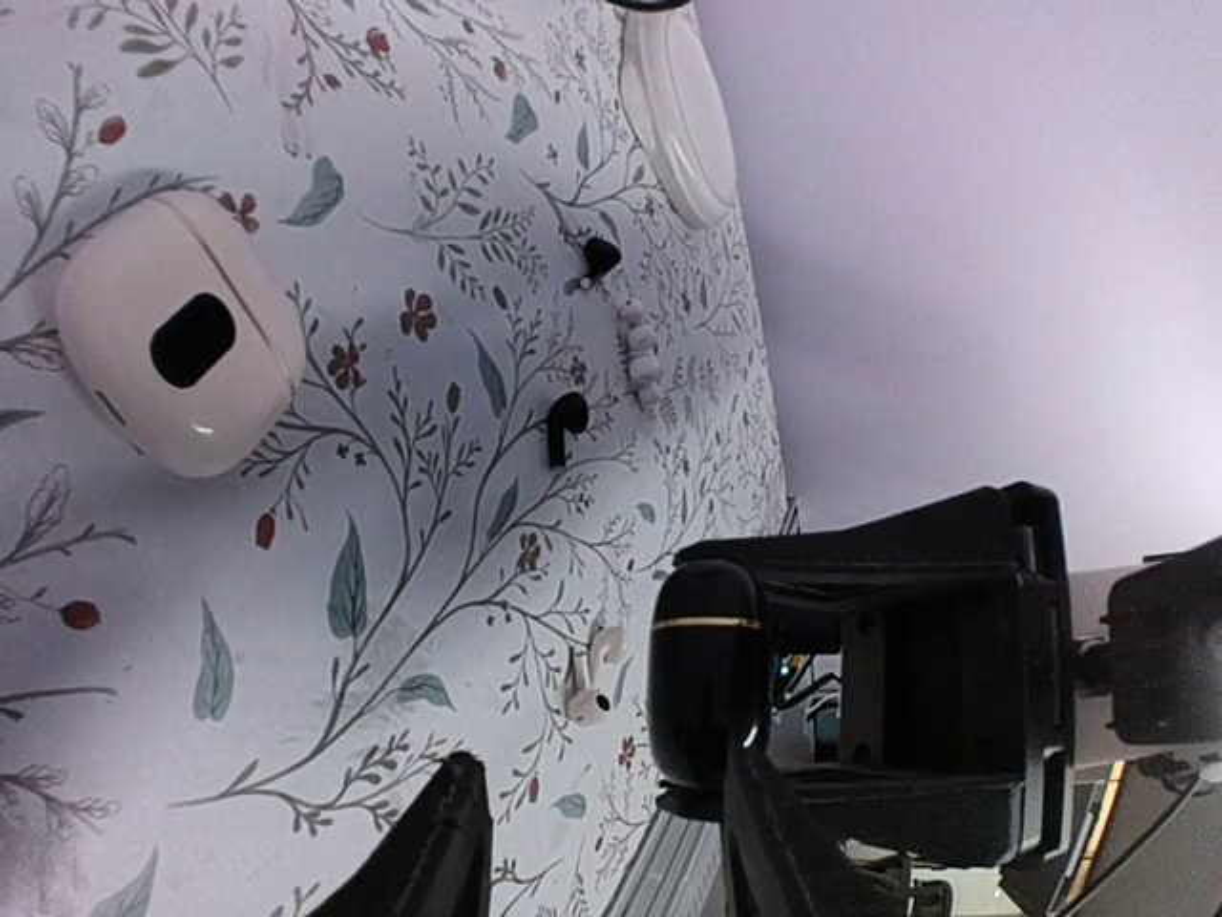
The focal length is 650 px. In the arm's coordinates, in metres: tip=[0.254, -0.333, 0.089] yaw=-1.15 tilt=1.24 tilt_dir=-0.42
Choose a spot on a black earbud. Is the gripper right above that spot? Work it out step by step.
Black earbud: at (569, 411)
Spot straight below the gripper: (271, 710)
Offset right in the image ≈ 0.122 m
Offset up in the image ≈ 0.103 m
Image right, in the arm's axes = (cos(yaw), sin(yaw)) = (cos(-1.15), sin(-1.15)) = (0.408, -0.913)
Image up, in the arm's axes = (-sin(yaw), cos(yaw)) = (0.913, 0.408)
Move = offset right × image right + offset up × image up = 0.122 × (0.408, -0.913) + 0.103 × (0.913, 0.408) = (0.144, -0.069) m
New position = tip + move = (0.254, -0.333) + (0.144, -0.069) = (0.398, -0.402) m
Length of the move = √(0.144² + (-0.069)²) = 0.160 m
Lined up (within 0.02 m)? 0.160 ≥ 0.02, so no
